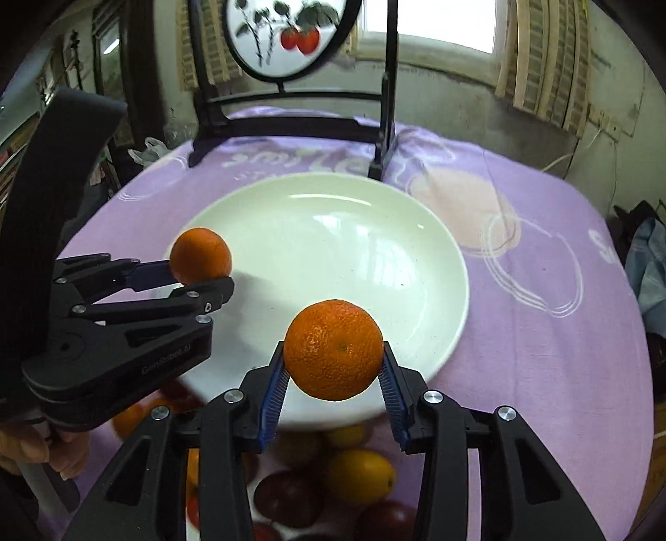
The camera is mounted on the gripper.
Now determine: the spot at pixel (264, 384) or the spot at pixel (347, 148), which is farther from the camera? The spot at pixel (347, 148).
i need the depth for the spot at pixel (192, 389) 12 centimetres.
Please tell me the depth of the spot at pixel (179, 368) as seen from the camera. 8 centimetres.
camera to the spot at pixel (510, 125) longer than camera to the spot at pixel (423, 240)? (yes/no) Yes.
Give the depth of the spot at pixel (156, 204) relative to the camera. 30 centimetres.
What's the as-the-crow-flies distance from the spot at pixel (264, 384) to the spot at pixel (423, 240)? 19 centimetres.
